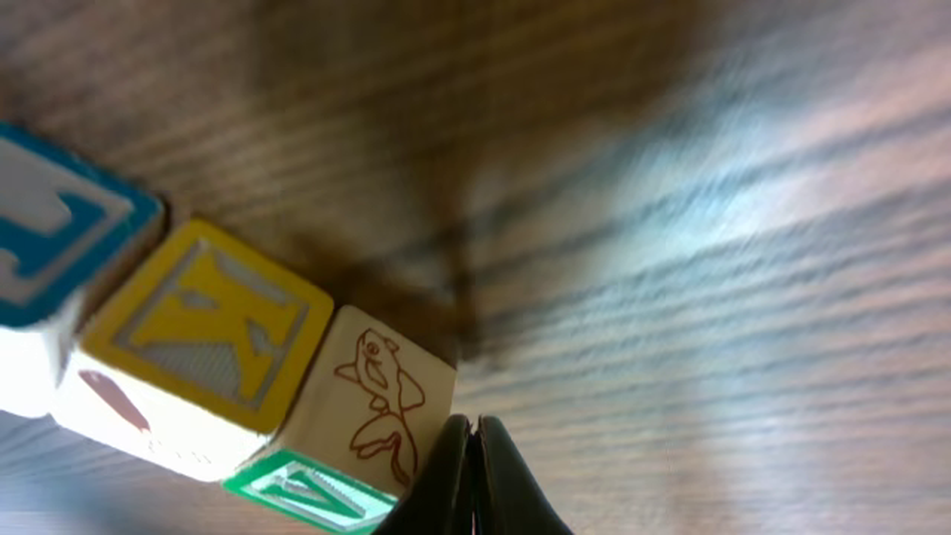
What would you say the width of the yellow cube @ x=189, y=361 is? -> My estimate is 0.031m.
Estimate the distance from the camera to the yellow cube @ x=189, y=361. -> It's 0.073m away.
